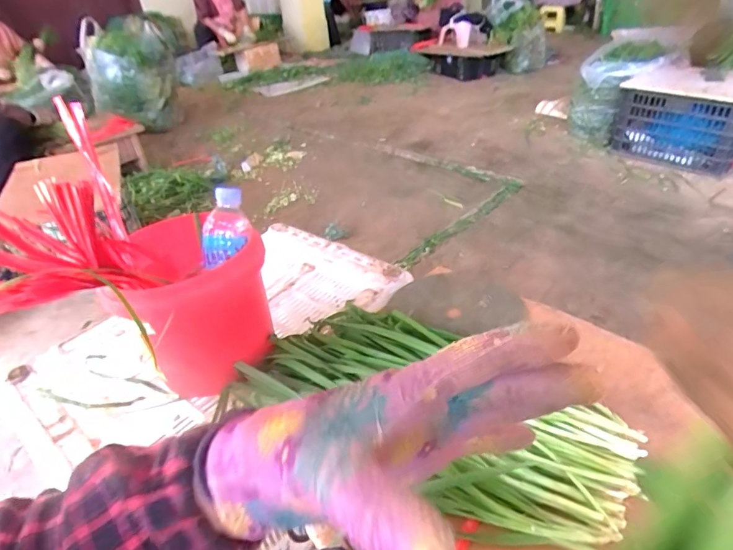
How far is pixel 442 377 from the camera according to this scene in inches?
7.79

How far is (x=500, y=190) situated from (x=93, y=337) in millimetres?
1622

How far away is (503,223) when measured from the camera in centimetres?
165.7

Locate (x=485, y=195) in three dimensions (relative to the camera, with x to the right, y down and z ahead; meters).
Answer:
(0.498, -0.330, 1.901)

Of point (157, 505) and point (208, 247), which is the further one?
point (208, 247)

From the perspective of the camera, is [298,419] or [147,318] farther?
[147,318]

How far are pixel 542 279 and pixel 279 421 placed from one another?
4.346ft

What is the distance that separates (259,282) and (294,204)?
4.931 ft

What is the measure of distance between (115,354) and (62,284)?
33.5 cm

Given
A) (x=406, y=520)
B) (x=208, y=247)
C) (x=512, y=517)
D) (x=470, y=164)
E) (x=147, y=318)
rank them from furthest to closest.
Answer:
1. (x=470, y=164)
2. (x=208, y=247)
3. (x=147, y=318)
4. (x=512, y=517)
5. (x=406, y=520)

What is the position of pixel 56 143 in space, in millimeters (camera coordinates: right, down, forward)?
(-1482, -627, 2181)

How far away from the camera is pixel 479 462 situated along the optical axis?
435 mm

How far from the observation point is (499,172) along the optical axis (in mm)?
2233

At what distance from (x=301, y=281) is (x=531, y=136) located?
2.212 m

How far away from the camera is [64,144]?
2110 mm

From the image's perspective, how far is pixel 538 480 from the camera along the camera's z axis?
0.422 metres

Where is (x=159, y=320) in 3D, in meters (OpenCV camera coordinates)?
(-0.246, 0.054, 0.540)

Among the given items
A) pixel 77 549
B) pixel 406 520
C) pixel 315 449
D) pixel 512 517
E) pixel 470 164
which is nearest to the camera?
pixel 406 520

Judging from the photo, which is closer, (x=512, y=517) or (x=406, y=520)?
(x=406, y=520)

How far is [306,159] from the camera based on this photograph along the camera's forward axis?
100.00 inches

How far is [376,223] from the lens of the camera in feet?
5.784

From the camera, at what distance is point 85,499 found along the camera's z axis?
0.230 metres

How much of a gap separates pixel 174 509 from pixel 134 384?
54.7 centimetres
